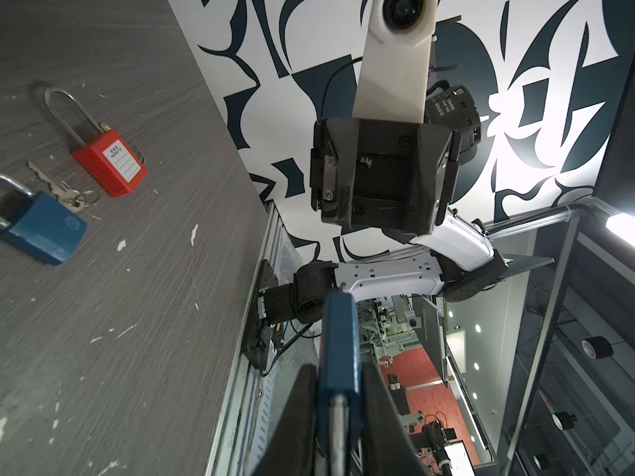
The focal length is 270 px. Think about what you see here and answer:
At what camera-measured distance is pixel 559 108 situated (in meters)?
0.603

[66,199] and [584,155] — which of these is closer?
[66,199]

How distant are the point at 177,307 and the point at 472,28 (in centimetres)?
71.0

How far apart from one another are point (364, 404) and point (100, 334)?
24.4cm

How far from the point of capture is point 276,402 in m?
0.481

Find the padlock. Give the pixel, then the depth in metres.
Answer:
(337, 329), 0.085 metres

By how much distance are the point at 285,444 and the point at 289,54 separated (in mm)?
637

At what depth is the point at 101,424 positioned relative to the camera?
21.4 cm

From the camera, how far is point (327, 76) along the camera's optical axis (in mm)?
573

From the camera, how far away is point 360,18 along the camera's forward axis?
51.4 centimetres

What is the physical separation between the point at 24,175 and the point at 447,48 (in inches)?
26.83

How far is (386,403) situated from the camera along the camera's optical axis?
2.72 inches

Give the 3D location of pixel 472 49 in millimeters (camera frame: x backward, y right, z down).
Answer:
(-539, 338, -382)

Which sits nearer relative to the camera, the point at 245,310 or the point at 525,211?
the point at 245,310

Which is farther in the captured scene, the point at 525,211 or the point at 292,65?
the point at 525,211

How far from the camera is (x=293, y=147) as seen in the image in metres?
0.660

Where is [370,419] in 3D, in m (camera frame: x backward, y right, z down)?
(-0.063, 0.013, 0.040)

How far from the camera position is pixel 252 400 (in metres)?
0.412
